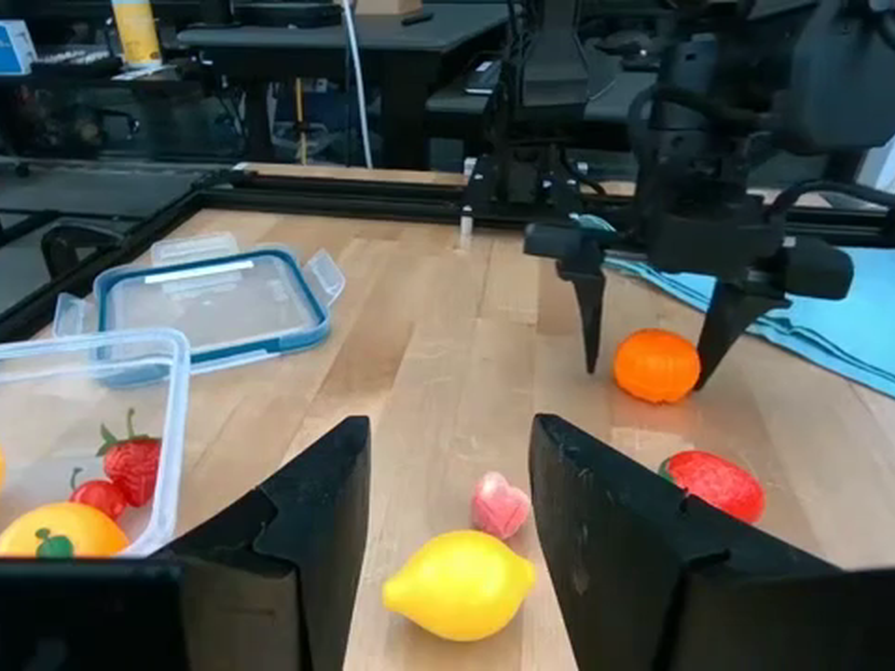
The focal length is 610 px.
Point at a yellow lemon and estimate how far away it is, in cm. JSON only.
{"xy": [461, 584], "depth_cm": 23.8}
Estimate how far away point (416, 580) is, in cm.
24.5
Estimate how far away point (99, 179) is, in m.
3.447
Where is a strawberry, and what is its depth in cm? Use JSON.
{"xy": [129, 455], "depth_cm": 31.2}
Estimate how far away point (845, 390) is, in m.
0.398
